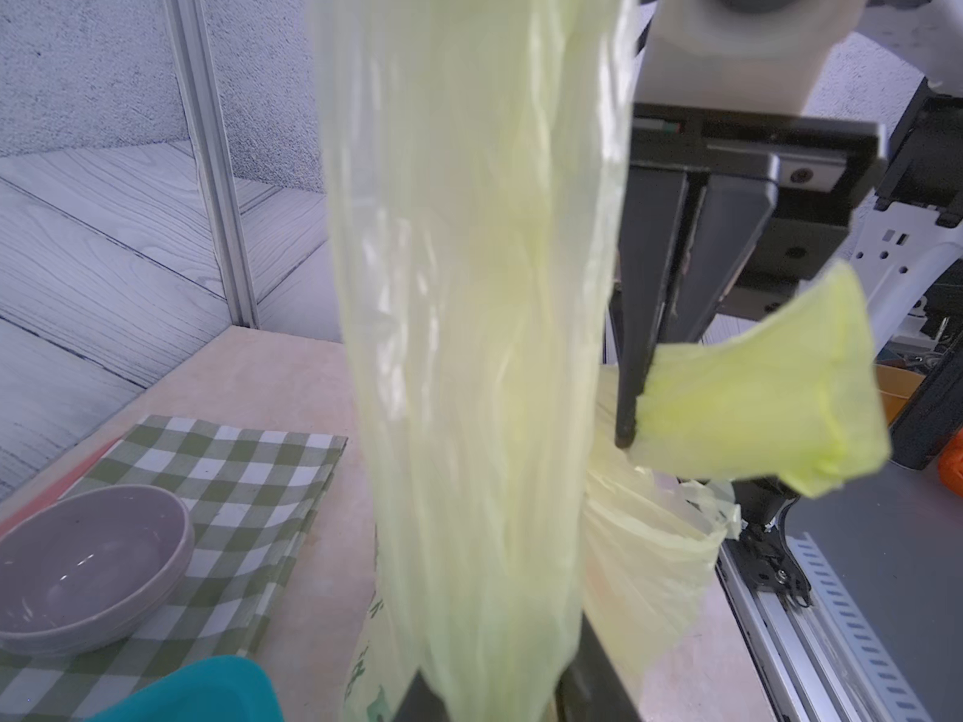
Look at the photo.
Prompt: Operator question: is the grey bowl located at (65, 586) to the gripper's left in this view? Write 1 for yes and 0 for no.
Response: 1

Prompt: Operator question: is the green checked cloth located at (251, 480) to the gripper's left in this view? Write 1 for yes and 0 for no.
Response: 1

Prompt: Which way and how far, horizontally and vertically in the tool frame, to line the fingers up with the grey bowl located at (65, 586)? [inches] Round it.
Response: left: 12, down: 7

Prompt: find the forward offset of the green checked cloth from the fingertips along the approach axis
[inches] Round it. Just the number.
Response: 10

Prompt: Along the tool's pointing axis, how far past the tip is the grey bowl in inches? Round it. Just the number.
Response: 5

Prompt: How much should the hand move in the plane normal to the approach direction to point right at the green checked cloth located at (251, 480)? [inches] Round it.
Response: left: 10, down: 7

